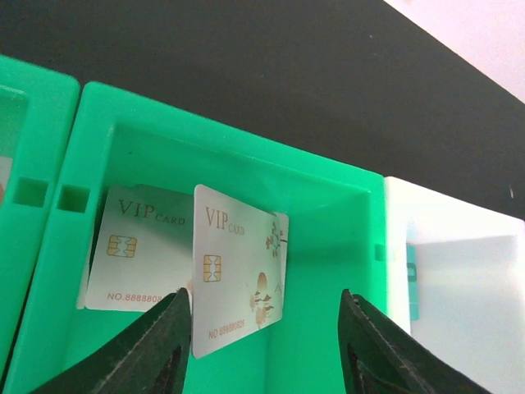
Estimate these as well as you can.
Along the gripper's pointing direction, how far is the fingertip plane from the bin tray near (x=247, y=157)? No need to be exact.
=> Roughly 4 centimeters
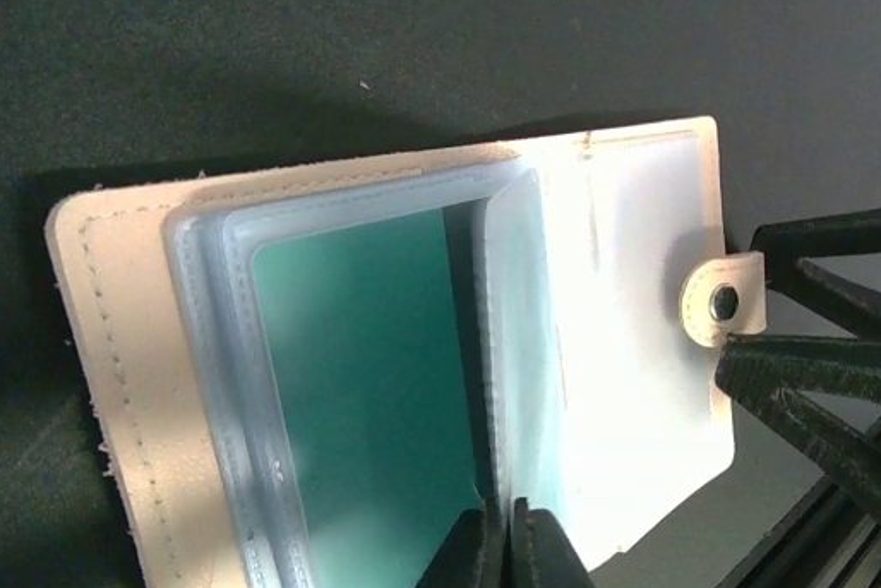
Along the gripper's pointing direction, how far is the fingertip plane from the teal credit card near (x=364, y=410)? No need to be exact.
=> Roughly 2 centimeters
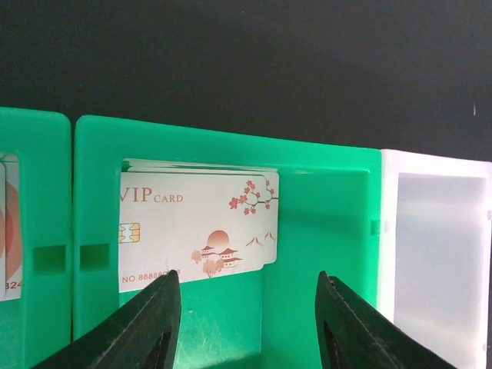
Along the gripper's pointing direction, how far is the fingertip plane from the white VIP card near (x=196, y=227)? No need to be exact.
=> Roughly 6 centimeters
